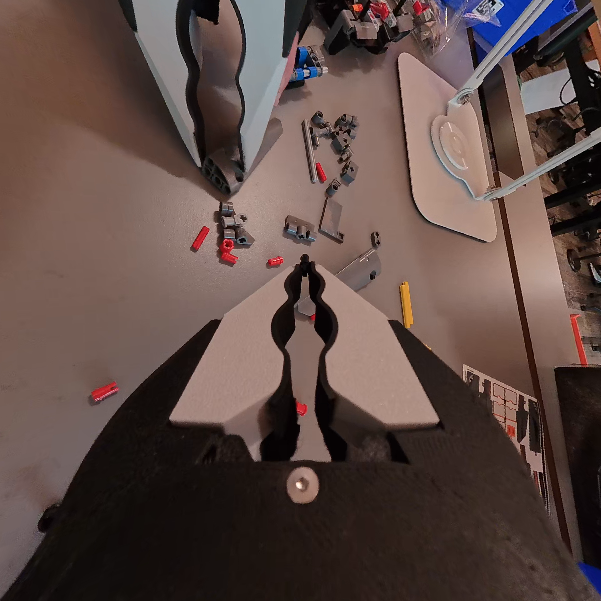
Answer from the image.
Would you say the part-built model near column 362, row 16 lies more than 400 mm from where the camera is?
No.
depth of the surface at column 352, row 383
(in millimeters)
73 mm.
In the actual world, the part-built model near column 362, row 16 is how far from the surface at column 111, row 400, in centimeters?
36.3 cm.
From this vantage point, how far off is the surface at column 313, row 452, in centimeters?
18.5 cm.
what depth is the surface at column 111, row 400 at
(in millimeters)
138 mm.
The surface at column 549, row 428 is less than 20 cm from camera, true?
No.
